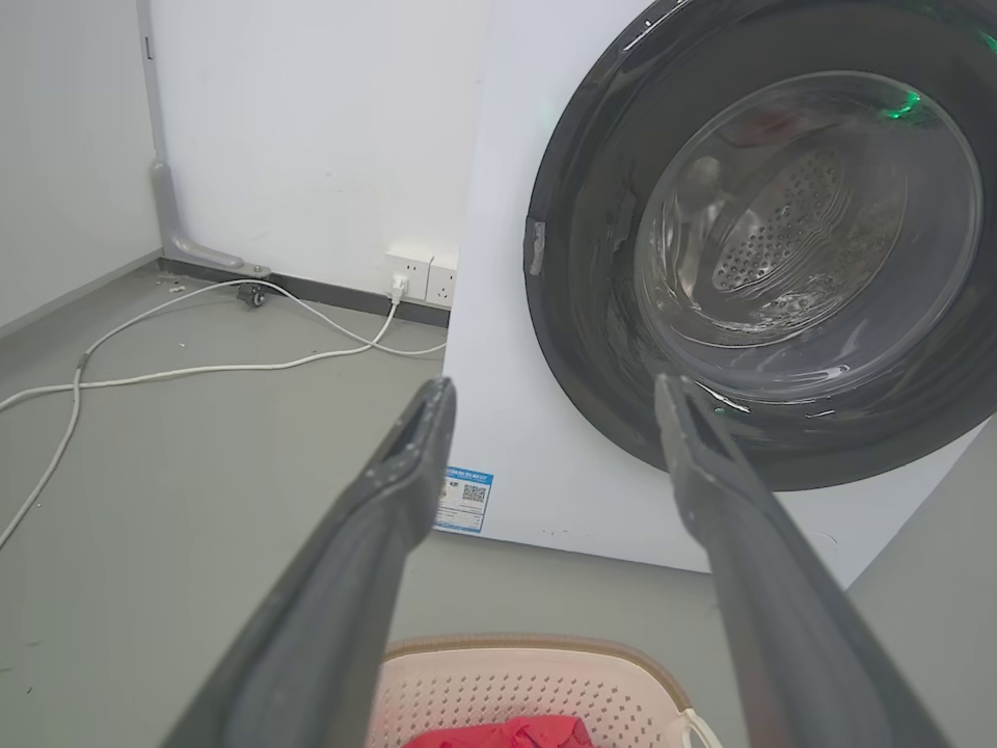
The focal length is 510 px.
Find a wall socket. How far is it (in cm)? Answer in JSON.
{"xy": [434, 297], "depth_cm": 120.0}
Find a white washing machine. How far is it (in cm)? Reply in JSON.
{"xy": [808, 190], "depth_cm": 47.8}
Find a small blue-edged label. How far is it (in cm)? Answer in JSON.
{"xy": [462, 507], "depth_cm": 66.9}
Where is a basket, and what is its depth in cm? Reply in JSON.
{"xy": [458, 682], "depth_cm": 46.7}
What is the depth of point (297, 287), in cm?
120.5
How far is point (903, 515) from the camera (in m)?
0.665
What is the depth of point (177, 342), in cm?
97.9
